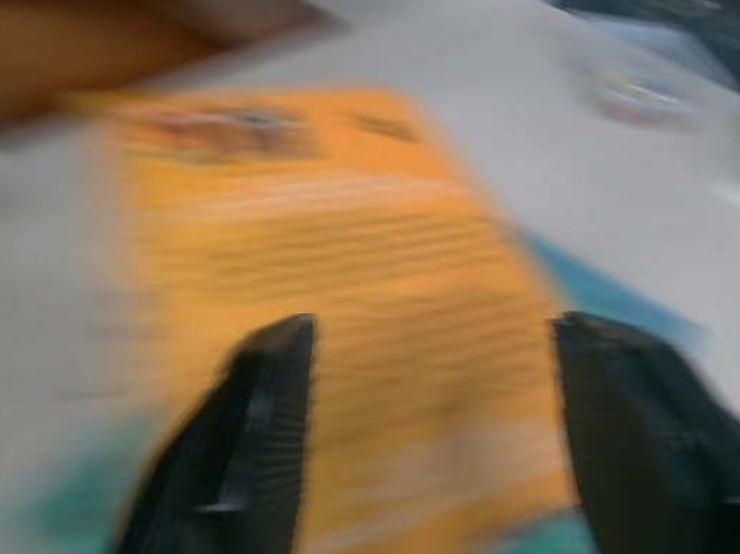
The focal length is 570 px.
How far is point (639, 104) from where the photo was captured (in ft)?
1.41

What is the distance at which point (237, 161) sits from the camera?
227mm

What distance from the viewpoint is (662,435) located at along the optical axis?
6.4 centimetres

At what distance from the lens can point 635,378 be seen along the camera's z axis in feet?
0.23

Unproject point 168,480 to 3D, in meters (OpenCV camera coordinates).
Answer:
(-0.023, 0.023, 0.063)

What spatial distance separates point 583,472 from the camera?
81 millimetres

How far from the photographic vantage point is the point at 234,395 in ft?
0.24

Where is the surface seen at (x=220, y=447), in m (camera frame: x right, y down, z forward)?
(-0.017, 0.020, 0.065)

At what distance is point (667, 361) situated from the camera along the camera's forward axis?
0.07m

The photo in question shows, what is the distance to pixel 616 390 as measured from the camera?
0.234ft

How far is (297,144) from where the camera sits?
9.54 inches

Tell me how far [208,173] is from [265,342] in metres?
0.15

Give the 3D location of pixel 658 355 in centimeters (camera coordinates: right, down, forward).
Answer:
(3.9, 1.1, 7.5)

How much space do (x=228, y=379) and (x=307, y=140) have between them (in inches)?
7.18
